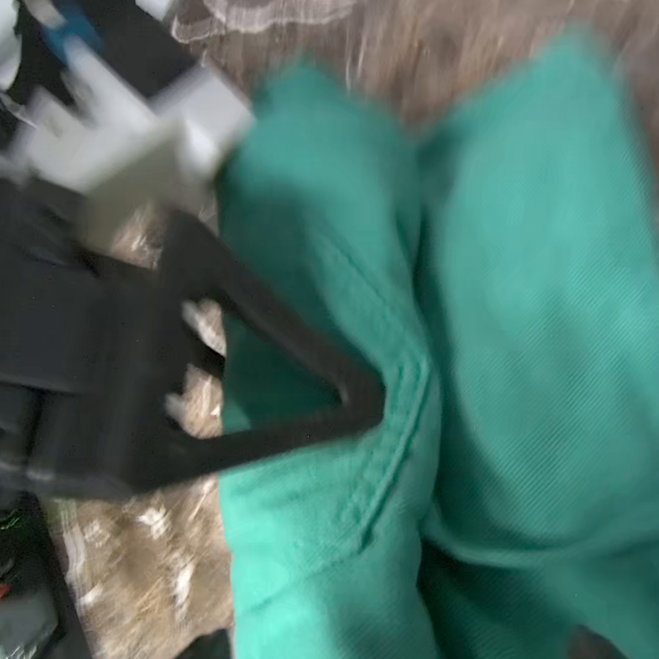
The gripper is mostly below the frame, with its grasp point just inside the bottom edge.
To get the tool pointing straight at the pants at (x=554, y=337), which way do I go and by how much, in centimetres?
5.7cm right; 3.5cm up
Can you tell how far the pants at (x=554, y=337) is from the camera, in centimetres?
Approximately 16.0cm
